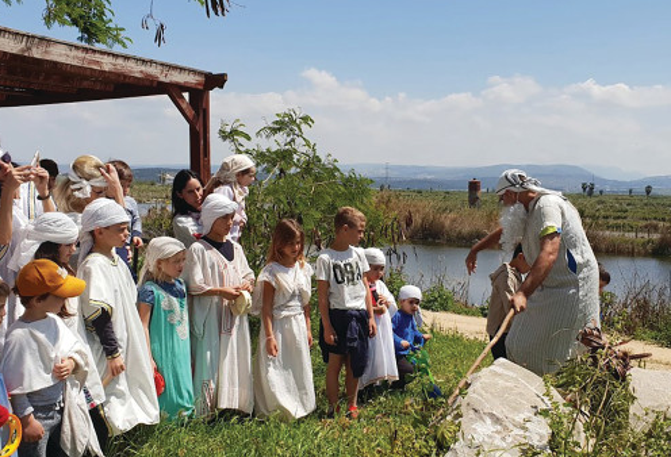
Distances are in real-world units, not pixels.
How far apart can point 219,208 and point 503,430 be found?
245cm

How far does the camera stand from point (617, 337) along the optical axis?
9.78 ft

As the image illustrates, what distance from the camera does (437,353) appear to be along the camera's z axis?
23.7 feet

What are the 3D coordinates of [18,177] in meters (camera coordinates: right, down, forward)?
(-1.64, -0.26, 3.50)

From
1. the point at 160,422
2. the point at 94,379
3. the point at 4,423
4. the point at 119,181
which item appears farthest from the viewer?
the point at 119,181

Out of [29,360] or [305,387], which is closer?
[29,360]

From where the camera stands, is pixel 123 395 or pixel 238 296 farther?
pixel 238 296

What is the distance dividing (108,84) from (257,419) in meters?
4.70

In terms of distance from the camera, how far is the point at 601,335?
300 cm

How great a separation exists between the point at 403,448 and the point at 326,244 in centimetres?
457

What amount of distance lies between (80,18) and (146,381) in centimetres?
856

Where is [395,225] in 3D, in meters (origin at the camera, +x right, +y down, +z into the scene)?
(0.75, -0.04, 8.08)

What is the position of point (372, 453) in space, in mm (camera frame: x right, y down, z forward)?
(162, 983, 2815)

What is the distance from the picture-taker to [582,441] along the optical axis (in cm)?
269

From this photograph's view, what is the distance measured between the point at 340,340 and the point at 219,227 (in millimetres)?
1118

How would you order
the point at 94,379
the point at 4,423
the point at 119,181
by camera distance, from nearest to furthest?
1. the point at 4,423
2. the point at 94,379
3. the point at 119,181

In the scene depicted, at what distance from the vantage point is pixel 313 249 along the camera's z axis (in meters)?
7.56

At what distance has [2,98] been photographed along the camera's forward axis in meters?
8.39

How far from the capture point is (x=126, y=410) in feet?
11.8

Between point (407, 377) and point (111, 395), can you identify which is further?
point (407, 377)

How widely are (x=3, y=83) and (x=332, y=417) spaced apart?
504cm

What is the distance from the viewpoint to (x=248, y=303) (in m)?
4.41

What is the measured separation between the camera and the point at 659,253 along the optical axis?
81.7ft
